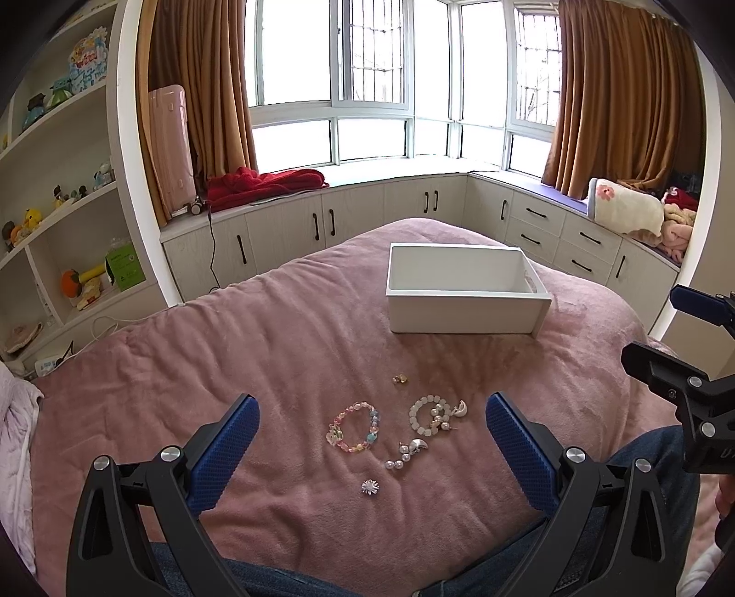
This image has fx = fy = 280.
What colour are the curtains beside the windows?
Golden brown
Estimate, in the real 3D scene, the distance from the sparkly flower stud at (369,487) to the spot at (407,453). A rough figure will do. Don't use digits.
Sixty-nine millimetres.
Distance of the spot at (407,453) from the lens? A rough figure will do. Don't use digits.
Three hundred thirty-six millimetres.
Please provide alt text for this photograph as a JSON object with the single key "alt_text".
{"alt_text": "Bracelets and other small pieces of jewellery lie near an empty open container, with gripper jaws in the foreground and windows behind."}
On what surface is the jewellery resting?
A bed with a pink cover
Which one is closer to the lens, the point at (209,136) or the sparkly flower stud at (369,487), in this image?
The sparkly flower stud at (369,487).
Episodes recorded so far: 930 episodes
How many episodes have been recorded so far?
930 episodes
